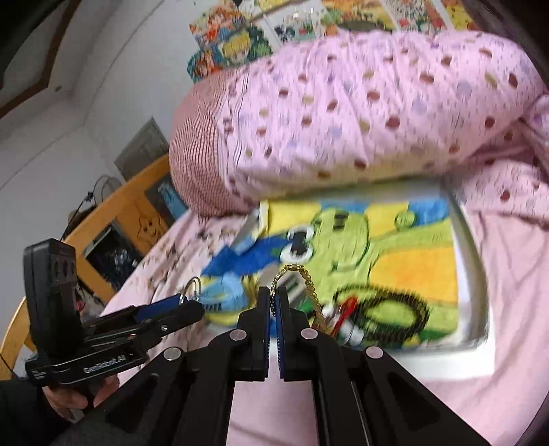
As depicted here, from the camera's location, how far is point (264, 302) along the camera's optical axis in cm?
10.9

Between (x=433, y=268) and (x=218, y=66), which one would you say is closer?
(x=433, y=268)

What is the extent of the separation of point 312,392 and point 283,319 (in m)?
0.13

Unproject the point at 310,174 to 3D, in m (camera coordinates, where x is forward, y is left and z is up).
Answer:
(0.292, -0.057, 0.094)

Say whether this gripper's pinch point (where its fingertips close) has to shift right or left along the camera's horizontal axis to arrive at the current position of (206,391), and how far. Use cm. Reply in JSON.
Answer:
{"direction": "left", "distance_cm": 2.1}

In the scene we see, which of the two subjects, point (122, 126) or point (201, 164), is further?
point (122, 126)

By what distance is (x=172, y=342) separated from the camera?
0.27m

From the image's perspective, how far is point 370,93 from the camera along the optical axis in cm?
19.7

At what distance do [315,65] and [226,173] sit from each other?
0.829ft

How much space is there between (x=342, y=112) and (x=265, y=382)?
33.4cm

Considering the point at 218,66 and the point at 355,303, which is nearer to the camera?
the point at 355,303

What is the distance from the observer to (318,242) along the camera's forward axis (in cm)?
30.8

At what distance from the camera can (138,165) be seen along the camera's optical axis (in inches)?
58.56

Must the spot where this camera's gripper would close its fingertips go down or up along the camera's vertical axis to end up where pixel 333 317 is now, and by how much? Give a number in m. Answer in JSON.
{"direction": "down", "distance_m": 0.044}

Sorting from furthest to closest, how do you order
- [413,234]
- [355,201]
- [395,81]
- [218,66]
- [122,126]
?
1. [122,126]
2. [218,66]
3. [355,201]
4. [413,234]
5. [395,81]

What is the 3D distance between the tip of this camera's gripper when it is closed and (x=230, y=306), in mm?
143

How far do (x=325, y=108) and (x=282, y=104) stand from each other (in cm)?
8.3

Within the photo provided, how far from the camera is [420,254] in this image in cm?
20.8

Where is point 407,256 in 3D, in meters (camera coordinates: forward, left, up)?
(0.217, -0.164, -0.021)

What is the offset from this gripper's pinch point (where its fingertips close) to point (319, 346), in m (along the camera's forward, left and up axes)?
(-0.058, -0.017, -0.004)

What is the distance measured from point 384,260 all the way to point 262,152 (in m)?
0.23

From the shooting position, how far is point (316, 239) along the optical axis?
315mm

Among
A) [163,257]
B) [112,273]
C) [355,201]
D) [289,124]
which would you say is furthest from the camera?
[112,273]

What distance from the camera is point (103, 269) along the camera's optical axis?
4.775ft

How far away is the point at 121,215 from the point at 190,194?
21.3 cm

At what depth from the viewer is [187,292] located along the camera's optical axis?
13.87 inches

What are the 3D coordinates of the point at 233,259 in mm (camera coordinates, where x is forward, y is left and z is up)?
(342, 62, -34)
